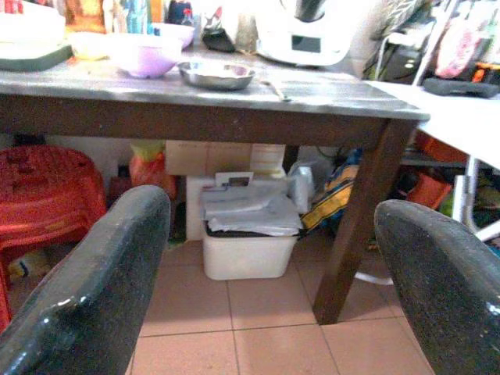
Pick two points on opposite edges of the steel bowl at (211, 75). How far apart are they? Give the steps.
Physical size: about 13.1 cm
Edge pixels: (180, 72), (251, 79)
Size in the image = sqrt((251 - 180)^2 + (79 - 72)^2) = 71 px
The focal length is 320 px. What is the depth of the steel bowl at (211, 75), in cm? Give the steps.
Depth = focal length * physical size / size in the image = 320 * 13.1 / 71 = 59.0 cm
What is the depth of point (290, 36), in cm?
90.4
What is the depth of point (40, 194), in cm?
69.8
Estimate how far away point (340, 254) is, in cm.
87.6
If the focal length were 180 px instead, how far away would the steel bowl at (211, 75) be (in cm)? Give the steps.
Depth = focal length * physical size / size in the image = 180 * 13.1 / 71 = 33.2 cm
